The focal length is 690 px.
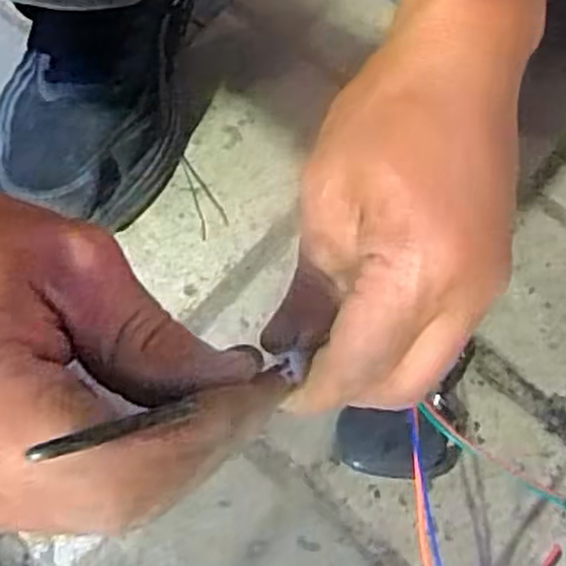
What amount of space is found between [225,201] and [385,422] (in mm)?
160

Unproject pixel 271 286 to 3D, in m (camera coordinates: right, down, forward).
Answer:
(-0.004, -0.002, 0.401)

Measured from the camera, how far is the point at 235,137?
43.6 cm

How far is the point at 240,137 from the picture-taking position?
1.431ft

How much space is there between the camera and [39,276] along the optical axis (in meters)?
0.181

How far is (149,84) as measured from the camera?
15.67 inches

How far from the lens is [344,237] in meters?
0.212

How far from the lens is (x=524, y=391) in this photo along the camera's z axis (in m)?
0.353

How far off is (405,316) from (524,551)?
0.186 m

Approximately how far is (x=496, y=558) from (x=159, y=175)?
0.269 meters

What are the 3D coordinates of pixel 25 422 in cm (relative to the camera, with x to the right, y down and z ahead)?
(-4.9, 2.5, 15.1)

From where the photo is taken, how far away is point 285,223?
410 millimetres

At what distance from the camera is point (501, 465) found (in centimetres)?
34.0

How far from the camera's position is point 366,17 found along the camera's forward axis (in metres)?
0.468

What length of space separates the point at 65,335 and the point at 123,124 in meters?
0.232

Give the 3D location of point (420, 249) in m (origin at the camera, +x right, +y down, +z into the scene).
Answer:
(0.038, -0.010, 0.186)
